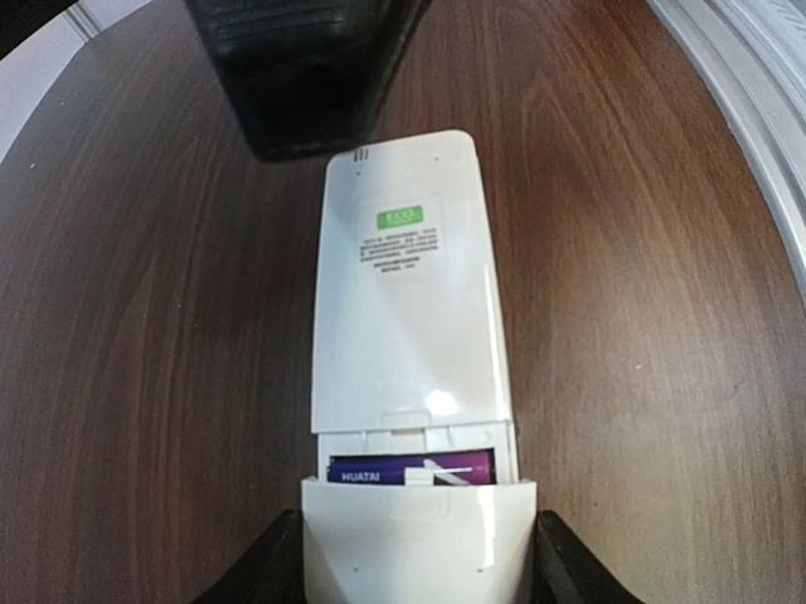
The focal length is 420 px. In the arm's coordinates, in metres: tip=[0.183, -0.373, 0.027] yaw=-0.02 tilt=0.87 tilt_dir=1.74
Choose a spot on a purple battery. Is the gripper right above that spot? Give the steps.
Purple battery: at (469, 466)
Spot straight below the gripper: (418, 534)
Error right in the image: about 0.012 m
Error up in the image: about 0.016 m
Image right, in the arm's axes = (cos(yaw), sin(yaw)) = (cos(-0.02), sin(-0.02)) = (1.000, -0.020)
Image up, in the arm's axes = (-sin(yaw), cos(yaw)) = (0.020, 1.000)
Move = error right * image right + error up * image up = 0.012 * (1.000, -0.020) + 0.016 * (0.020, 1.000) = (0.012, 0.016) m
Goal = tip + move = (0.183, -0.373) + (0.012, 0.016) = (0.195, -0.357) m
Length of the move = sqrt(0.012^2 + 0.016^2) = 0.02000 m
Lined up (within 0.02 m)? 0.02000 >= 0.02, so no
